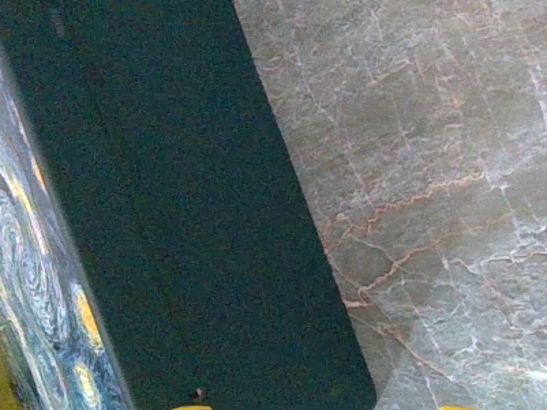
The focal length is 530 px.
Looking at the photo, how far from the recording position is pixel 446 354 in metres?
0.145

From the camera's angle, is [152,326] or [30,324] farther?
[30,324]

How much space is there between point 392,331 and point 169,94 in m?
0.095

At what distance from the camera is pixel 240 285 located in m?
0.151

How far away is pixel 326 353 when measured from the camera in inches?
6.37

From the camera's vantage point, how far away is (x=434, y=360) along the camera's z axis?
0.487ft

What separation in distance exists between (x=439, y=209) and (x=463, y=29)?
0.145 ft

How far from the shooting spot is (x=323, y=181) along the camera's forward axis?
0.546ft

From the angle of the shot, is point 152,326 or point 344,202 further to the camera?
point 344,202

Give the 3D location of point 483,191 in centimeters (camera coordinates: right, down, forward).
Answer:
(5.1, -0.3, 12.6)

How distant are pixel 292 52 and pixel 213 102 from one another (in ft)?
0.094

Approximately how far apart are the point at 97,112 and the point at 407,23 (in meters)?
0.080

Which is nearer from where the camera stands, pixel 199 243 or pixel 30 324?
pixel 199 243

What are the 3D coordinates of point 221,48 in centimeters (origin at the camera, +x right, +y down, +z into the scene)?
(-1.6, -4.9, 17.0)

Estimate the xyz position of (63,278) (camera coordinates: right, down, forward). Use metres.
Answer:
(-0.052, 0.018, 0.136)

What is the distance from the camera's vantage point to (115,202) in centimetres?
13.4

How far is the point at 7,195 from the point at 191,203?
0.050m

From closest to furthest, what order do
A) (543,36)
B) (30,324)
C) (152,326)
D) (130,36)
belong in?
(543,36), (152,326), (130,36), (30,324)

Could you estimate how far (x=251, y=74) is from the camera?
175mm

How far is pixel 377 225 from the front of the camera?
0.505 ft

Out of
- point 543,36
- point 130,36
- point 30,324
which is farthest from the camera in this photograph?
point 30,324

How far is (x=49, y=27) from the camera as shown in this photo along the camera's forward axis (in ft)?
0.452

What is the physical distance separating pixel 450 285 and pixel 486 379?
0.027 m
